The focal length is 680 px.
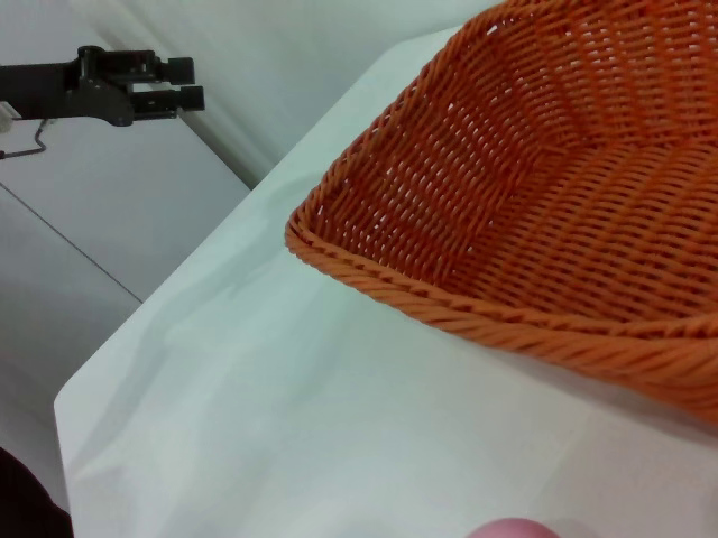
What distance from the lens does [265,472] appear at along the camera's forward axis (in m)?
0.394

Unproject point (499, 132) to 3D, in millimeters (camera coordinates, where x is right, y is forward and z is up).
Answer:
(79, 404, 82)

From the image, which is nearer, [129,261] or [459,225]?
[459,225]

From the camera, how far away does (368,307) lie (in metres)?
0.446

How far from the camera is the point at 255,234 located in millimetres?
703

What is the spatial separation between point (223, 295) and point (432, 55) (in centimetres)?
33.4

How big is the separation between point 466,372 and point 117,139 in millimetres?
1385

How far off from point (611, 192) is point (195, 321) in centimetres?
42.0

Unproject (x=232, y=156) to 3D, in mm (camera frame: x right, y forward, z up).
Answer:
(-351, 1787, 302)

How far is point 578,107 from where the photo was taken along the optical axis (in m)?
0.380

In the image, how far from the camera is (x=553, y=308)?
315mm

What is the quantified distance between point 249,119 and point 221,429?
113.0cm

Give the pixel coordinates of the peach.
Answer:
(511, 529)

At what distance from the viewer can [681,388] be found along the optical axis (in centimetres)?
16.5

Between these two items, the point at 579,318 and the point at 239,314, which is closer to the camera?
the point at 579,318

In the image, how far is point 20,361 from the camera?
1581 millimetres

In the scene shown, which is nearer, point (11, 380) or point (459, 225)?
point (459, 225)

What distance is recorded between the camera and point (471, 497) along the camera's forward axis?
11.16 inches
